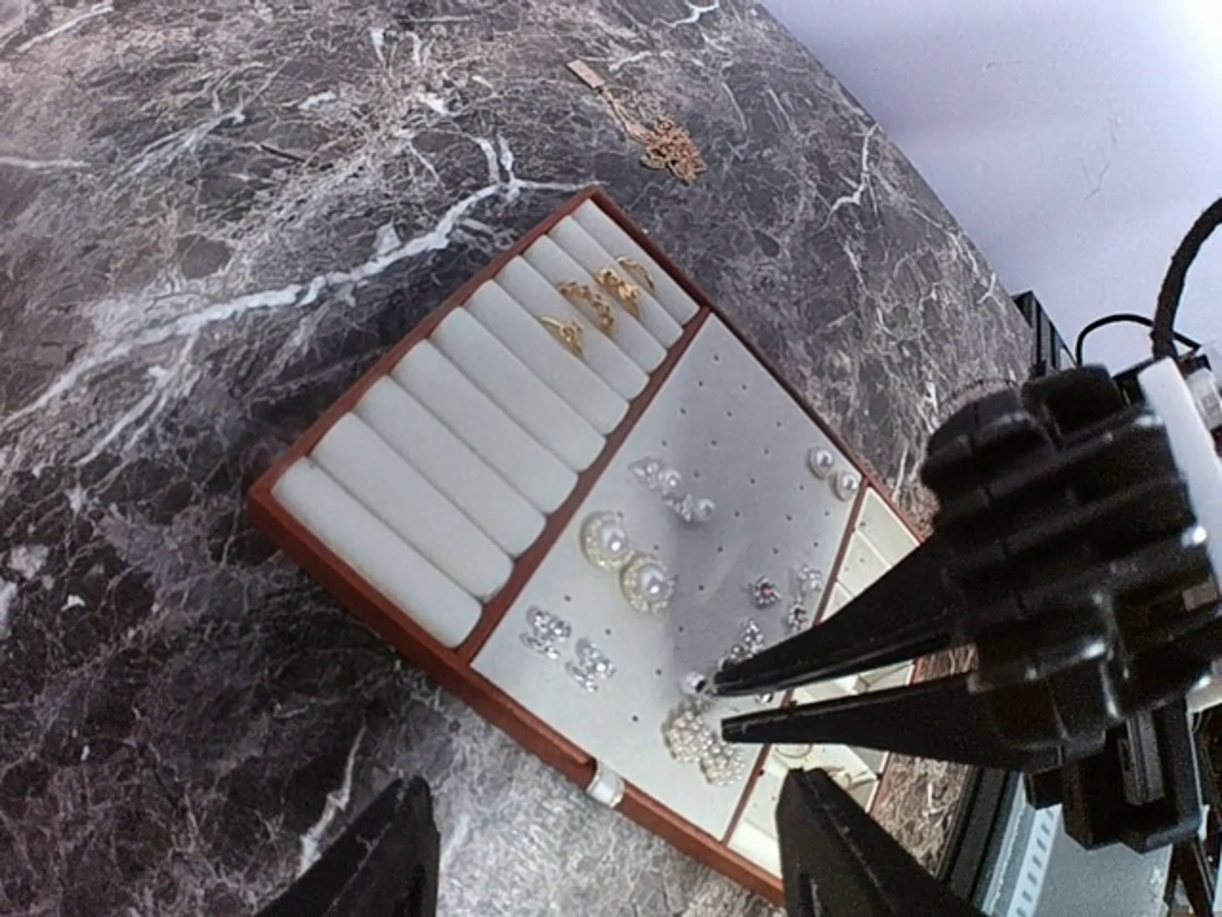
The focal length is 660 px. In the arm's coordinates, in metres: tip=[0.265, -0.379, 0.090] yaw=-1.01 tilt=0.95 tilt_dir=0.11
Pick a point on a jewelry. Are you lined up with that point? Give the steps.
Jewelry: at (575, 291)
Where the gripper would land if it went straight down: (455, 775)
Gap right in the picture ≈ 0.021 m
Gap up in the picture ≈ 0.138 m
Picture right, in the arm's axes = (cos(yaw), sin(yaw)) = (cos(-1.01), sin(-1.01)) = (0.532, -0.847)
Picture up, in the arm's axes = (-sin(yaw), cos(yaw)) = (0.847, 0.532)
Move = gap right × picture right + gap up × picture up = 0.021 × (0.532, -0.847) + 0.138 × (0.847, 0.532) = (0.128, 0.056) m
Goal = tip + move = (0.265, -0.379) + (0.128, 0.056) = (0.393, -0.323) m
Distance to move = √(0.128² + 0.056²) = 0.140 m
Lined up (within 0.02 m)? 0.140 ≥ 0.02, so no
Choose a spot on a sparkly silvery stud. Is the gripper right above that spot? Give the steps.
Sparkly silvery stud: at (604, 535)
Where the gripper would land if it went straight down: (455, 775)
Gap right in the picture ≈ 0.029 m
Gap up in the picture ≈ 0.062 m
Picture right, in the arm's axes = (cos(yaw), sin(yaw)) = (cos(-1.01), sin(-1.01)) = (0.532, -0.847)
Picture up, in the arm's axes = (-sin(yaw), cos(yaw)) = (0.847, 0.532)
Move = gap right × picture right + gap up × picture up = 0.029 × (0.532, -0.847) + 0.062 × (0.847, 0.532) = (0.068, 0.008) m
Goal = tip + move = (0.265, -0.379) + (0.068, 0.008) = (0.333, -0.371) m
Distance to move = √(0.068² + 0.008²) = 0.068 m
Lined up (within 0.02 m)? 0.068 ≥ 0.02, so no
